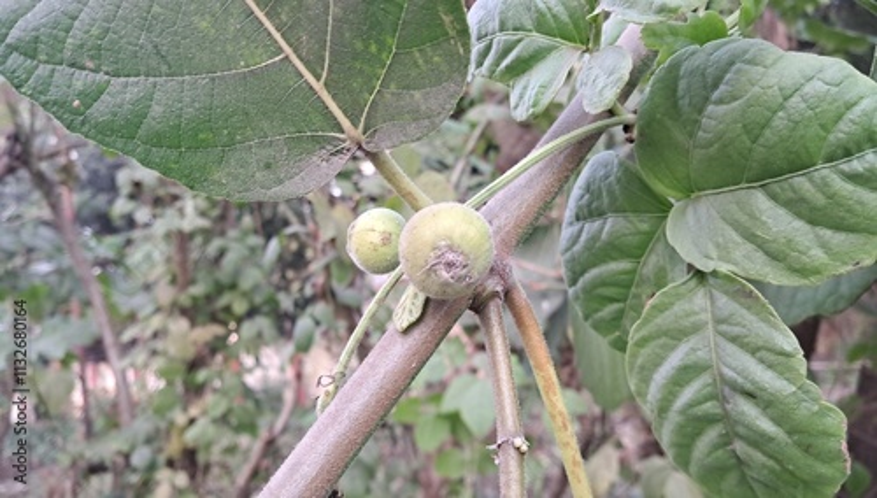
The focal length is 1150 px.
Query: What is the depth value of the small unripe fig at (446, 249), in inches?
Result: 10.4 inches
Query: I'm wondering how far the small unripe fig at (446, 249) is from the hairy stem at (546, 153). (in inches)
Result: 2.1 inches
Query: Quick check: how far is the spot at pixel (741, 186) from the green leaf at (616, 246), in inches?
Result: 2.2 inches
